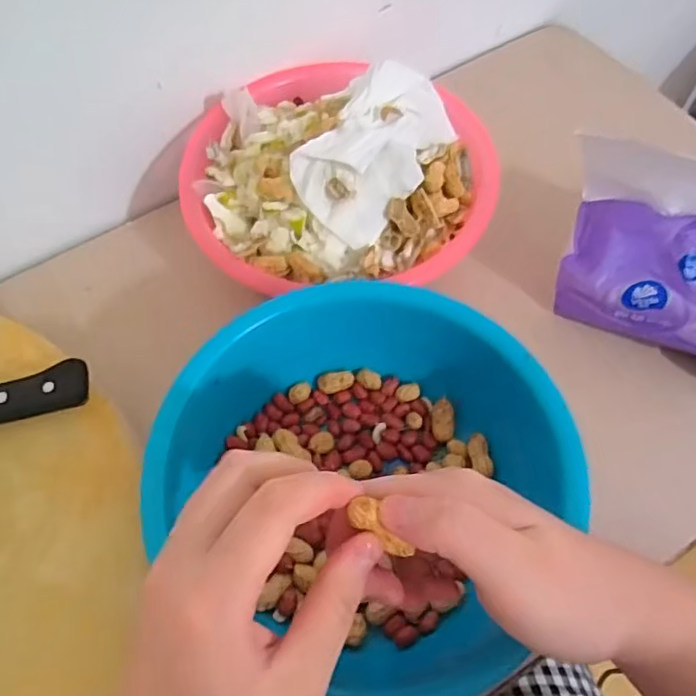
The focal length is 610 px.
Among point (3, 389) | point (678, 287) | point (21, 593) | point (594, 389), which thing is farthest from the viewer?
point (594, 389)

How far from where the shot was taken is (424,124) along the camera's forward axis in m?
0.449

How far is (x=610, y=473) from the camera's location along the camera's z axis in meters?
0.441

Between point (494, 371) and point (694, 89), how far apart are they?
0.869 metres

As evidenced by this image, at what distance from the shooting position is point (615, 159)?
0.393m

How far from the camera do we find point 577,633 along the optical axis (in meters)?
0.207

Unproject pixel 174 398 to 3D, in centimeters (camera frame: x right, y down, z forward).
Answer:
(-9.6, 2.8, 33.5)

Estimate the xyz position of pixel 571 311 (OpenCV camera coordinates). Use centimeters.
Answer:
(16.3, -2.7, 45.5)

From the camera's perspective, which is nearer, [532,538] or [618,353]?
[532,538]

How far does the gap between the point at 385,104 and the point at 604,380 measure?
0.838 ft

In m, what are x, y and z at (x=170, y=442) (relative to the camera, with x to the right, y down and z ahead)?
(-0.096, 0.051, 0.329)

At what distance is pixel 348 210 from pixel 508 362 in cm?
14.7

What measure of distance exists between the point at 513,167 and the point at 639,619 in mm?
420

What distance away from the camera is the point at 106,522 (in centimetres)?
34.5

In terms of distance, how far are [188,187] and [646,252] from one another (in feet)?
1.043

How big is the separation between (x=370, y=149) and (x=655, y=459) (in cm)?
29.1

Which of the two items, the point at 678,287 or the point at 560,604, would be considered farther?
the point at 678,287

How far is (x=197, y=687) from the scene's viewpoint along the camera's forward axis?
0.185 metres

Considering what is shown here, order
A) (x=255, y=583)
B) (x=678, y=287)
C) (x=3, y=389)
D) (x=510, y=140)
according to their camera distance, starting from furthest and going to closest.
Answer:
(x=510, y=140), (x=678, y=287), (x=3, y=389), (x=255, y=583)

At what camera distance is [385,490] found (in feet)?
0.753

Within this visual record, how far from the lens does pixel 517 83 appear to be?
59.4cm

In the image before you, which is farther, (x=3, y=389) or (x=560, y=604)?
(x=3, y=389)

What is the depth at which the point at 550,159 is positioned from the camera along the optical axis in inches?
21.31
